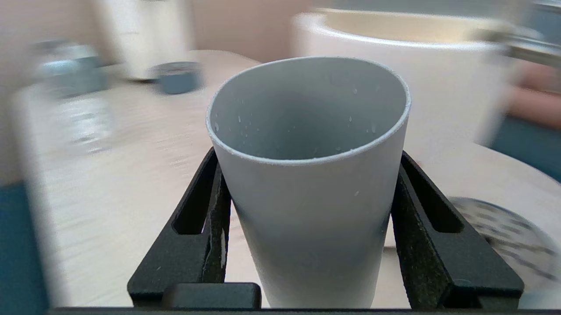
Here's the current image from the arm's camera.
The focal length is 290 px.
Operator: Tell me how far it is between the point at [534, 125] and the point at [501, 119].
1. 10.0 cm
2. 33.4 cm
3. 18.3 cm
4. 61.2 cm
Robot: 1
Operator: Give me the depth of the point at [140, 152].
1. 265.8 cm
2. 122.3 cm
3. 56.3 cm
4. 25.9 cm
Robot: 3
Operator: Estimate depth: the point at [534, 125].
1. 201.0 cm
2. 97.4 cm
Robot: 2
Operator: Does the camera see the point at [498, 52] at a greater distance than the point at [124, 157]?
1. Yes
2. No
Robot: 2
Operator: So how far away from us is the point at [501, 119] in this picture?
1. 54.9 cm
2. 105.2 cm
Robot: 2
